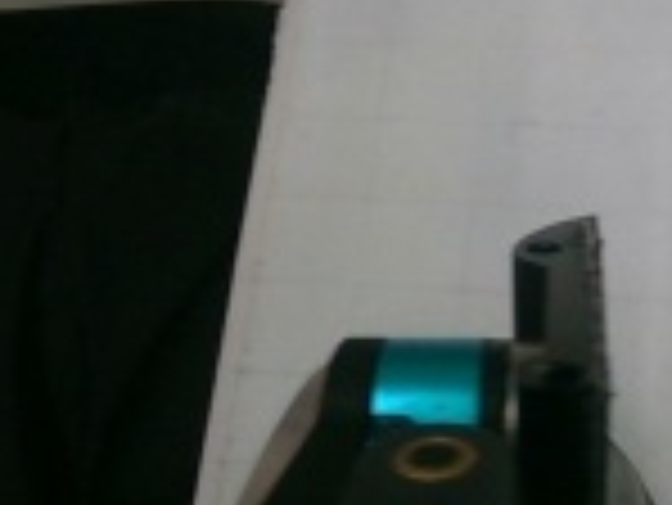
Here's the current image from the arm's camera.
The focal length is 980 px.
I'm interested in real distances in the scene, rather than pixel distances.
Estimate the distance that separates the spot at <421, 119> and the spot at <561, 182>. 0.036 m.
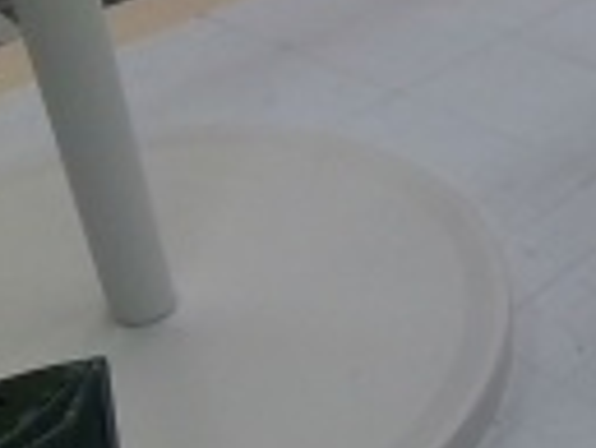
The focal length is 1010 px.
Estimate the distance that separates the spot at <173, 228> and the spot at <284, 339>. 0.069 m.
